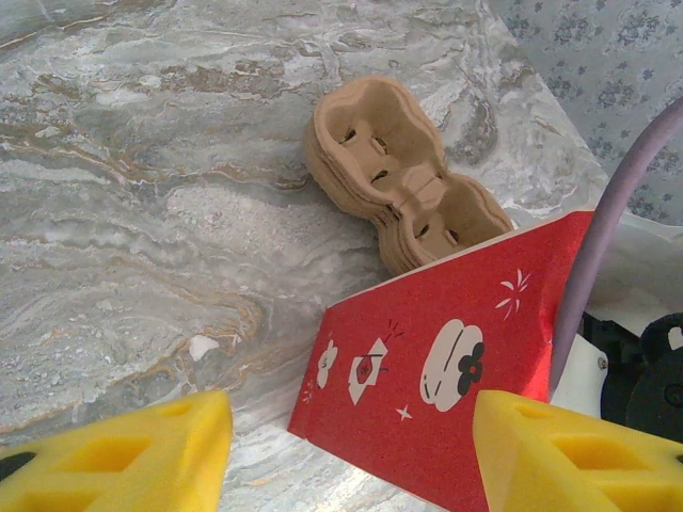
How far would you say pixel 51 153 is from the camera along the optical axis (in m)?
0.319

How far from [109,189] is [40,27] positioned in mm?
149

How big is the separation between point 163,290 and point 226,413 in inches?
10.30

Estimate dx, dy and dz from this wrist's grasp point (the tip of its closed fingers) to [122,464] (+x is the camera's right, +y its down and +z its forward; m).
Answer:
(-0.040, 0.001, -0.021)

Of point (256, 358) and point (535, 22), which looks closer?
point (256, 358)

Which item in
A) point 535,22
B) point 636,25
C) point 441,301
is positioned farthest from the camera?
point 535,22

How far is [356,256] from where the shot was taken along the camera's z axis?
0.403 meters

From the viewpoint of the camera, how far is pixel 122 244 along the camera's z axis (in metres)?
0.322

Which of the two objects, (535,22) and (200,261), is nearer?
(200,261)

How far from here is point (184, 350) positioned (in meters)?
0.320

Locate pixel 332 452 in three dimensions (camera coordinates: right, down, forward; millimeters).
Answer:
(-8, 116, 247)

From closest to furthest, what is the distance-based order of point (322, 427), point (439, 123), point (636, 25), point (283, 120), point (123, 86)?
point (322, 427), point (123, 86), point (283, 120), point (439, 123), point (636, 25)

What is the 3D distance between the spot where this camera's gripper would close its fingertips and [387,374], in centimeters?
13.7

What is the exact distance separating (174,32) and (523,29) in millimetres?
539

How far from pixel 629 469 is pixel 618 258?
130mm

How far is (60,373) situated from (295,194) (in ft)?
0.756

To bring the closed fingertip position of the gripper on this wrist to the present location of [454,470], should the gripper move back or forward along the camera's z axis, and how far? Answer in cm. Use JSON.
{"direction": "forward", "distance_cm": 5.9}

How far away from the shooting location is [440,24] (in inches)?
21.34

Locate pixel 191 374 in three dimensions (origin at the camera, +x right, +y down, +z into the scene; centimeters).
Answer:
(-11.8, 9.0, 31.8)

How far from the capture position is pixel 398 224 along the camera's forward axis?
0.343 m

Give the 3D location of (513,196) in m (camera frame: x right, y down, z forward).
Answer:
(0.205, -0.073, 0.512)

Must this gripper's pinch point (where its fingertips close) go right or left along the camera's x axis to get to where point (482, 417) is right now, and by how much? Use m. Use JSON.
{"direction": "right", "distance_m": 0.027}

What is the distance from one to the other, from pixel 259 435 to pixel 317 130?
0.795 feet

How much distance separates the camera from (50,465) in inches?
2.39

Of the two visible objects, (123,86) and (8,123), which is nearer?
(8,123)

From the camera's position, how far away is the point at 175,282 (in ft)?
1.085

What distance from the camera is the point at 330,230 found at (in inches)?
15.66
